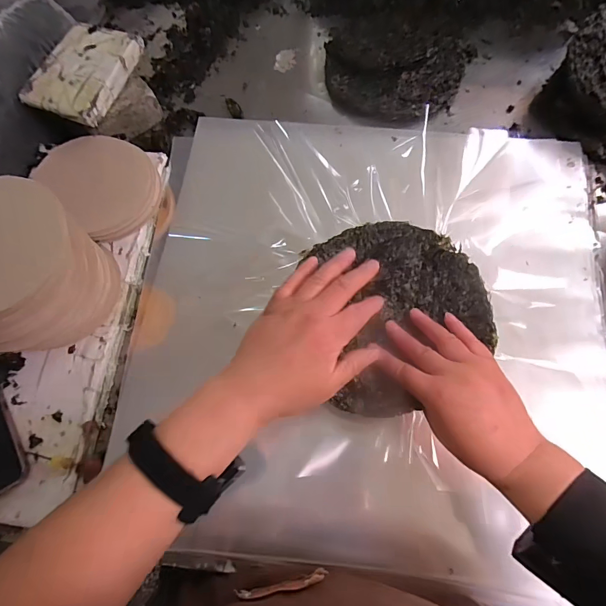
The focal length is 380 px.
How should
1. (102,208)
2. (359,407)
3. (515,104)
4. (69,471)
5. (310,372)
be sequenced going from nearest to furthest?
1. (310,372)
2. (359,407)
3. (69,471)
4. (102,208)
5. (515,104)

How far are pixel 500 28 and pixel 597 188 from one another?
0.977 ft

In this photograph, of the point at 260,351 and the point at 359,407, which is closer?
the point at 260,351

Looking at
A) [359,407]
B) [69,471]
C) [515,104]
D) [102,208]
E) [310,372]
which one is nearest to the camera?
[310,372]

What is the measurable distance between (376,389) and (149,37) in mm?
660

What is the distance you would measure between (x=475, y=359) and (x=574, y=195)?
315mm

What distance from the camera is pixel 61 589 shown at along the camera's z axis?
215mm

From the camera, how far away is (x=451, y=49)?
1.850 ft

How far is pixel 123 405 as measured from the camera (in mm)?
426

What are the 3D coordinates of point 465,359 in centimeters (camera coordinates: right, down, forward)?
(14.0, 4.8, 32.8)

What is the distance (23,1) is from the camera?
1.621 ft

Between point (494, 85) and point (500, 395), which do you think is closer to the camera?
point (500, 395)

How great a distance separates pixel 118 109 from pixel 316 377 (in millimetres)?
466

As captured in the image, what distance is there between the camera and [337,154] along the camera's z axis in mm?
459

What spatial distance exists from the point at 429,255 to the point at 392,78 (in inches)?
12.36

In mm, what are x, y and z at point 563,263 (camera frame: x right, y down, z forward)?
(313, -48, 459)

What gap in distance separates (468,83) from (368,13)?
19.0cm

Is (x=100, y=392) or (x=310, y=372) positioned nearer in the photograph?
(x=310, y=372)

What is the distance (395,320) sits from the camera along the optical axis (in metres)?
0.381

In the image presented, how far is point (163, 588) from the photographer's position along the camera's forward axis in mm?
389

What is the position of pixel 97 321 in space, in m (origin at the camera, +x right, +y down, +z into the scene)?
(-0.236, 0.021, 0.438)

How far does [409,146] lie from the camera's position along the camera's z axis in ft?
1.474

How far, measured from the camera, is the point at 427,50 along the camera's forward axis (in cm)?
55.5
